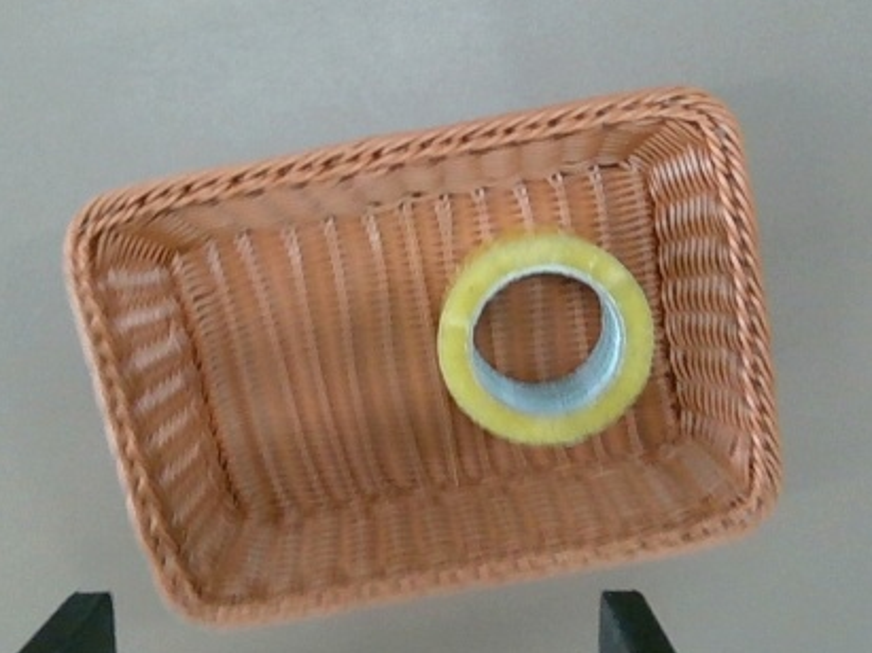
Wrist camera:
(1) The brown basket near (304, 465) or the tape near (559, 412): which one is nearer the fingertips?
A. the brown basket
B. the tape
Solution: B
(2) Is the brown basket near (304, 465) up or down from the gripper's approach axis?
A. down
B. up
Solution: A
